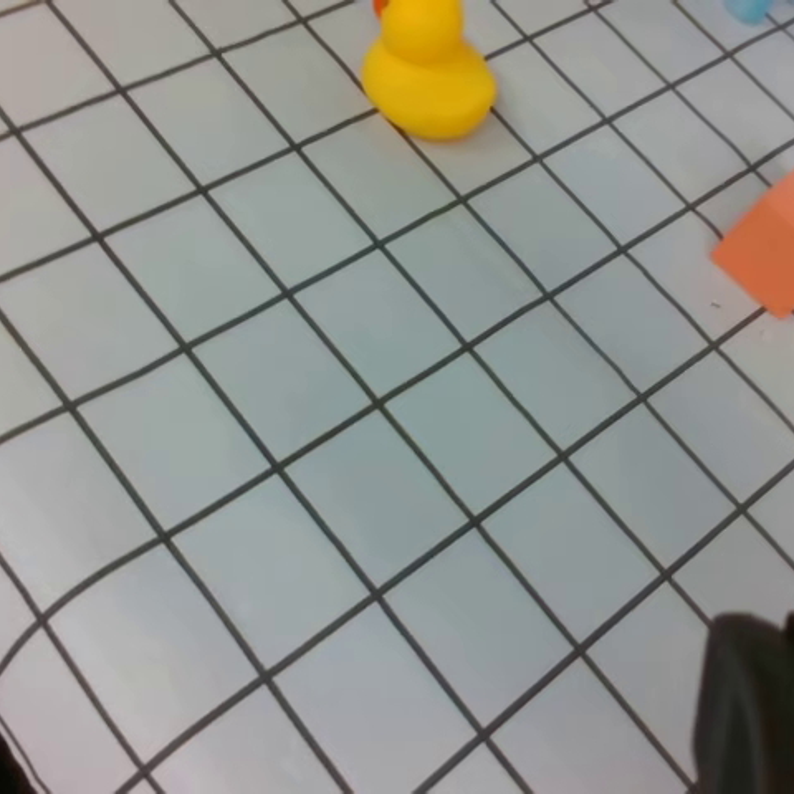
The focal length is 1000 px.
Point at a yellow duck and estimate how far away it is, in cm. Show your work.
Pixel: (434, 86)
Endpoints: (363, 70), (488, 70)
Span in the image = 488 - 363 = 125 px
Real span ~ 4.6 cm
Distance = focal length * real span / span in the image = 1000 * 4.6 / 125 = 36.8 cm
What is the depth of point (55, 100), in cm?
33.9
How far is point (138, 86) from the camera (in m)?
0.350
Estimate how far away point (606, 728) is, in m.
0.289
